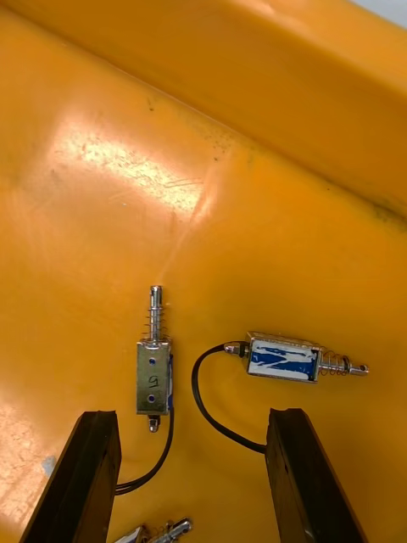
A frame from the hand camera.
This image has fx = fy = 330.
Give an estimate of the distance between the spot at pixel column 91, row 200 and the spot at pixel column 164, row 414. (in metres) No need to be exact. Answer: I get 0.10 m.
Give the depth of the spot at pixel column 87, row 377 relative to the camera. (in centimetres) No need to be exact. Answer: Its depth is about 15 cm.
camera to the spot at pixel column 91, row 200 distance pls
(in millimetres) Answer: The depth is 156 mm.
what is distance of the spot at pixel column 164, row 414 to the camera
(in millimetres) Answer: It's about 141 mm away.
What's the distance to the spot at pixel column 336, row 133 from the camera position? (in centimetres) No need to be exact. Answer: It's roughly 12 cm from the lens.
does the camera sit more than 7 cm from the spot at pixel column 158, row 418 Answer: yep
